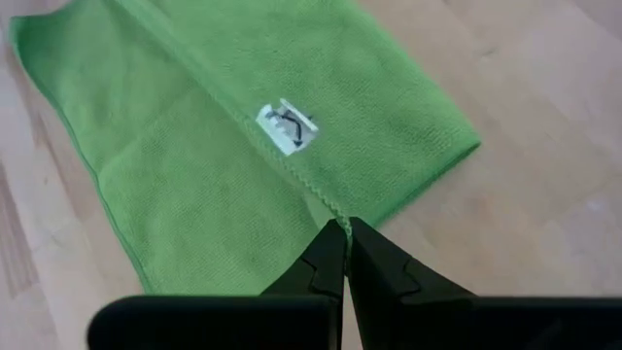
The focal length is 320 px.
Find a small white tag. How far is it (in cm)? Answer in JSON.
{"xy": [287, 126], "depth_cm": 19.0}
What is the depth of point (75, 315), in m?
0.204
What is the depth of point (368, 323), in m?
0.077
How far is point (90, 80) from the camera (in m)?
0.242
